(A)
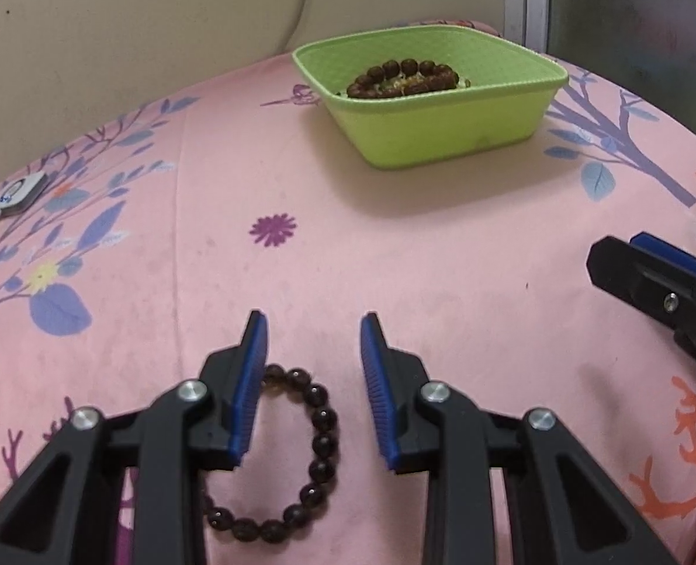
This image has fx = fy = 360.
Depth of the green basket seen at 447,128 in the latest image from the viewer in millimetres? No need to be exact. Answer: 183 millimeters
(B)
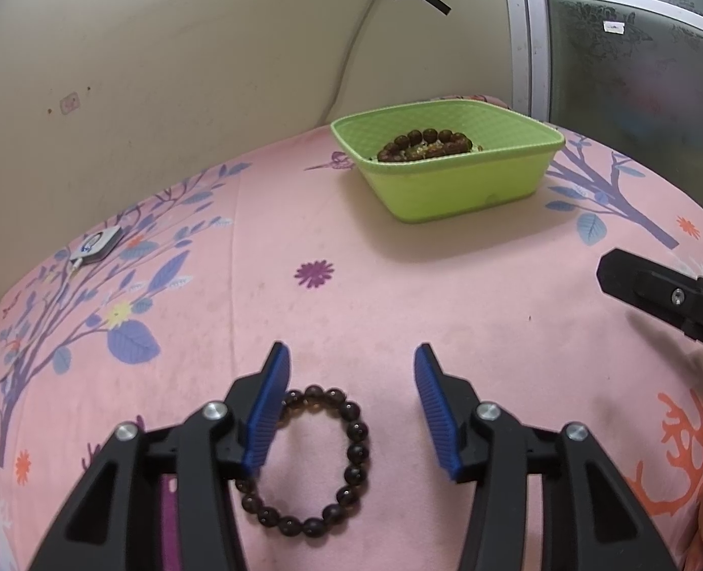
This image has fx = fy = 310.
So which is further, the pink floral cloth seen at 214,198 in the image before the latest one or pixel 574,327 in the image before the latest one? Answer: the pink floral cloth seen at 214,198 in the image before the latest one
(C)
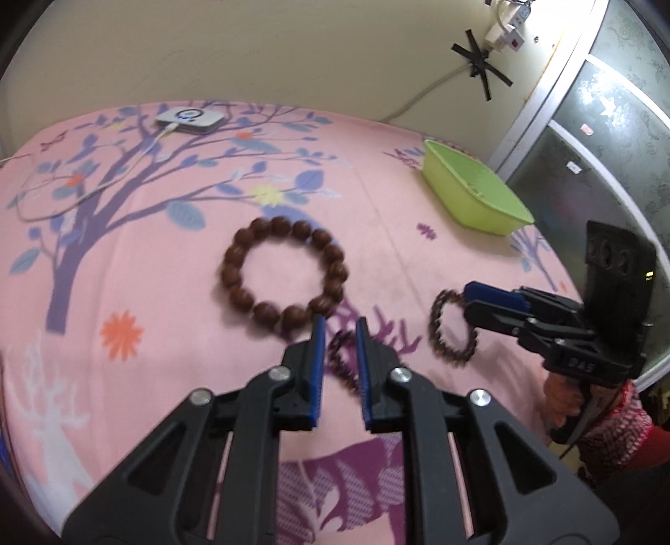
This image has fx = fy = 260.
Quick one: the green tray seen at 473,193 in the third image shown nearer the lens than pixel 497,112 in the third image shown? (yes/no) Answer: yes
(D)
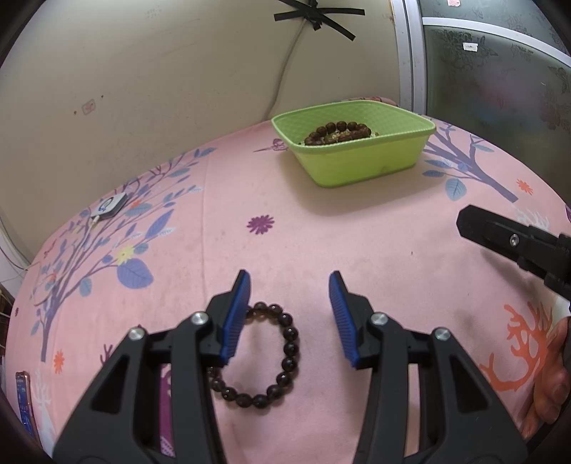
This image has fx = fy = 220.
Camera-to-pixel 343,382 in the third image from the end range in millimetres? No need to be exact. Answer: 139 millimeters
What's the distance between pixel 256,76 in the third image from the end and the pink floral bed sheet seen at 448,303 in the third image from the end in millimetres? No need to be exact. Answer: 393 millimeters
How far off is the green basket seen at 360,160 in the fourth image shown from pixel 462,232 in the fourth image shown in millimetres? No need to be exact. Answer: 122 millimeters
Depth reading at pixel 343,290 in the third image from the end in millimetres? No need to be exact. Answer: 183 millimeters
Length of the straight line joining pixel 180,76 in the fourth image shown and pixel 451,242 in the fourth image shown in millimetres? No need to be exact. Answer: 482 millimeters
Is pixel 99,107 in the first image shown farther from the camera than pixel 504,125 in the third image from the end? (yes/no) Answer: yes
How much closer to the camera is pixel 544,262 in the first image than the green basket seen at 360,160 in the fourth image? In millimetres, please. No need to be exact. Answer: 35 millimeters
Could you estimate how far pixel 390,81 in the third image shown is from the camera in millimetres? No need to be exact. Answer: 396 millimeters
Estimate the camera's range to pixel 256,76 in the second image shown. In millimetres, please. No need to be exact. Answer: 344 millimeters
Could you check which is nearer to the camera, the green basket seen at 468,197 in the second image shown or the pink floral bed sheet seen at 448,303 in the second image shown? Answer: the pink floral bed sheet
